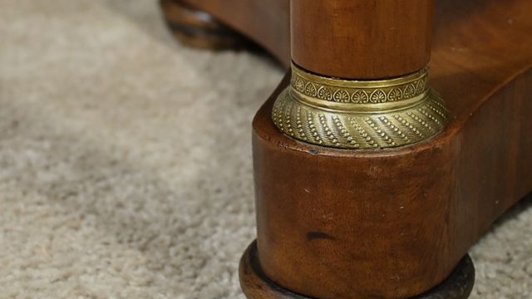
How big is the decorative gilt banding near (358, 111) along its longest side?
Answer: It's about 7.1 centimeters long.
